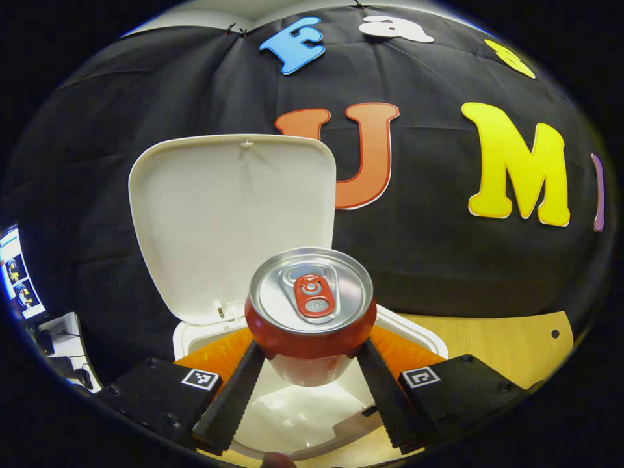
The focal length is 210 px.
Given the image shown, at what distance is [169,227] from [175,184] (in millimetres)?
38

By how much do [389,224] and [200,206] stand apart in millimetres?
390

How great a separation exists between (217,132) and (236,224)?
56.9cm

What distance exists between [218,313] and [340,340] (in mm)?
150

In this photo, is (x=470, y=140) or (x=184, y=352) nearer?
(x=184, y=352)

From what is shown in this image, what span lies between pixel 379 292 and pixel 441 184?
1.091 ft

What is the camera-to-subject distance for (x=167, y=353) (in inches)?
20.91

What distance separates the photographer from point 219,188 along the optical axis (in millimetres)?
150

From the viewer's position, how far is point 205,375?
0.060m

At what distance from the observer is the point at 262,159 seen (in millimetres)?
163

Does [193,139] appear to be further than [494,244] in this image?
No

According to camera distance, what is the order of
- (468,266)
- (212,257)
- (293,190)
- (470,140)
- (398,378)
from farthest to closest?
1. (468,266)
2. (470,140)
3. (293,190)
4. (212,257)
5. (398,378)

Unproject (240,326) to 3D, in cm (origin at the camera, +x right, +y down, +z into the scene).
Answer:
(-7.2, 10.5, 18.1)

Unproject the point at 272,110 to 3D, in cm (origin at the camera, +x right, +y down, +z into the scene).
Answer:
(-11.4, -39.9, 48.4)

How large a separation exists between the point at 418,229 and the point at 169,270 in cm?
44.4

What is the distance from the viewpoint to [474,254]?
35.9 centimetres

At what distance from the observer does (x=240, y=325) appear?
0.595 ft

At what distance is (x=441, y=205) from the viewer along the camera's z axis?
14.73 inches

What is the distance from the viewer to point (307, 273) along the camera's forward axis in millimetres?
95

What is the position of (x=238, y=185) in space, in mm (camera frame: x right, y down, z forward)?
(-60, -45, 158)

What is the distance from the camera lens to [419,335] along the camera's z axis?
14.6 cm

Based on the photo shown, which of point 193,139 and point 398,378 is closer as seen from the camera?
point 398,378

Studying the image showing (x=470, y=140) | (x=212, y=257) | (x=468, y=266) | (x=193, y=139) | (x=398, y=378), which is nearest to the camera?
(x=398, y=378)
